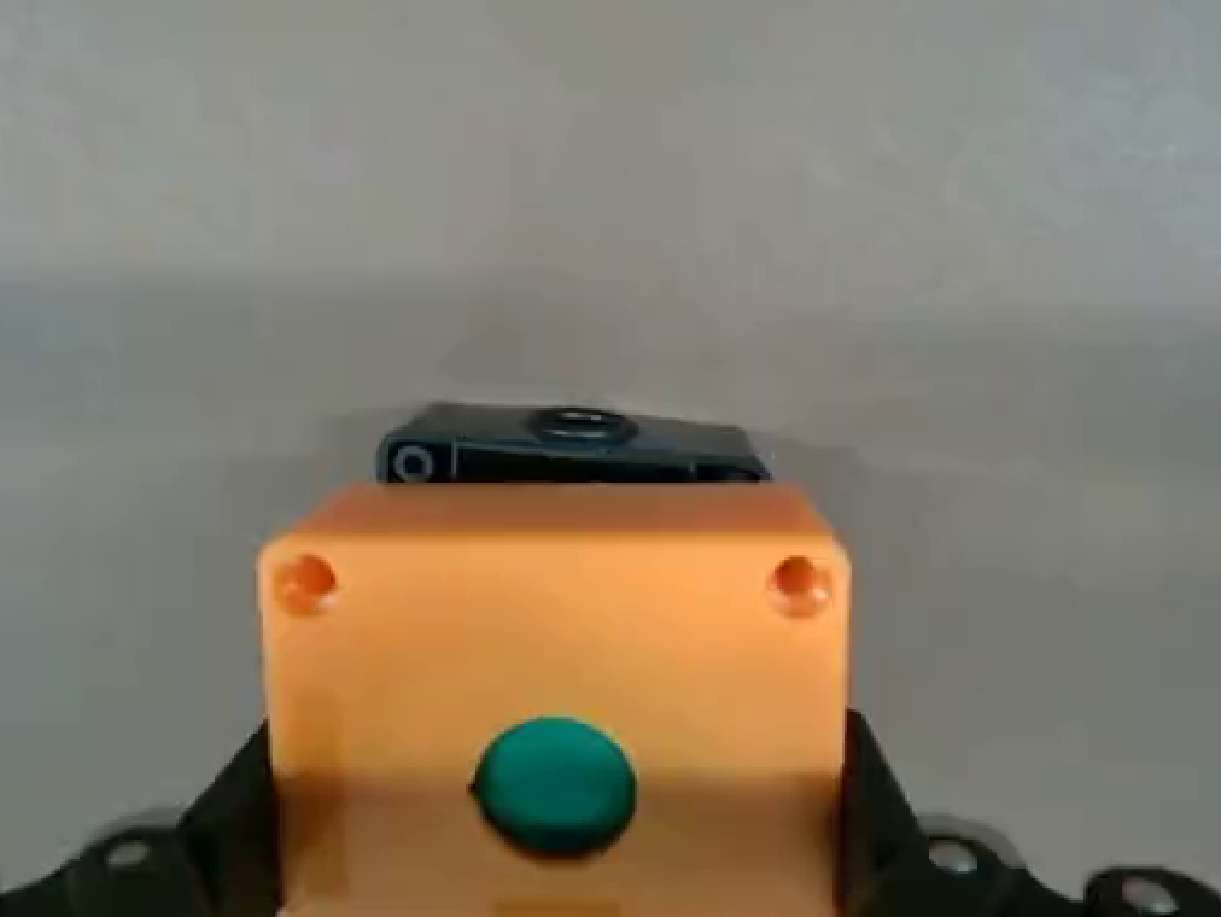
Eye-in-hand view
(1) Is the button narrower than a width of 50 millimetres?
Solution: yep
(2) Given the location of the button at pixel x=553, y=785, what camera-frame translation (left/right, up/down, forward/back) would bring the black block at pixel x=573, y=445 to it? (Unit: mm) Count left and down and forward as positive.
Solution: 0, 45, -45
